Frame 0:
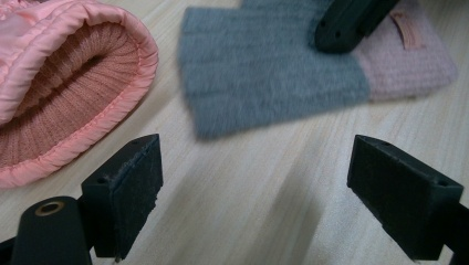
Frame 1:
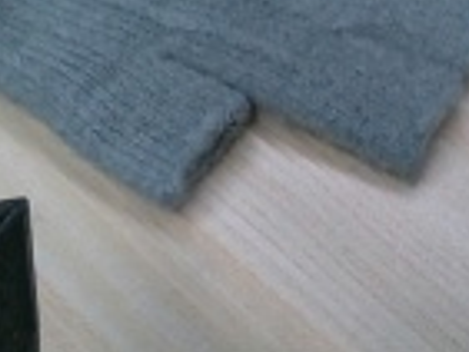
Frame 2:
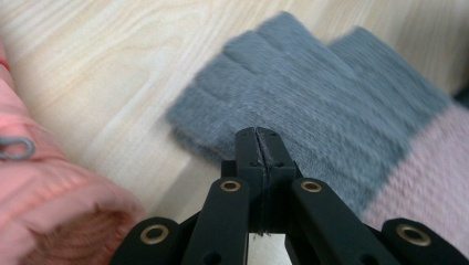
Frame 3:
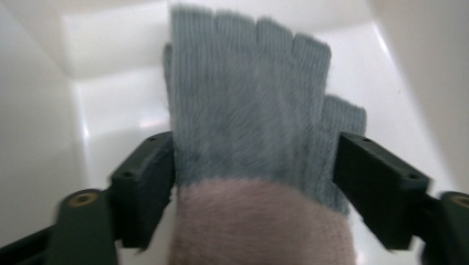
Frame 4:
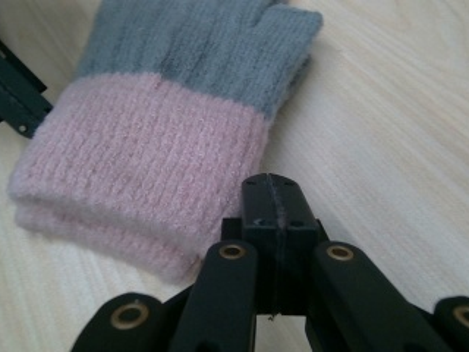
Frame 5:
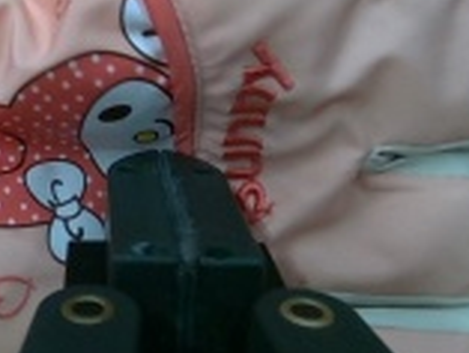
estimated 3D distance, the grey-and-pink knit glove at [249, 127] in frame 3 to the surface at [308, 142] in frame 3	3.1 centimetres.
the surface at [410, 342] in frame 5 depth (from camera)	10.3 centimetres.
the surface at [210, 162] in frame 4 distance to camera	12.5 centimetres.
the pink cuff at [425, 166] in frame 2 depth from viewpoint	12.9 centimetres.
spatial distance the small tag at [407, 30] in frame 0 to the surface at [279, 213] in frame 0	15.2 centimetres.
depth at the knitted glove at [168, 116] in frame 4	13.2 centimetres.
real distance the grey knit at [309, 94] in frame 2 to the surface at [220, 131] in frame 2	5.6 centimetres.
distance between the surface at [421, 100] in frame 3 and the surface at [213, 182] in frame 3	14.8 centimetres.
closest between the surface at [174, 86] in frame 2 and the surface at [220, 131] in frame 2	The surface at [220, 131] in frame 2.
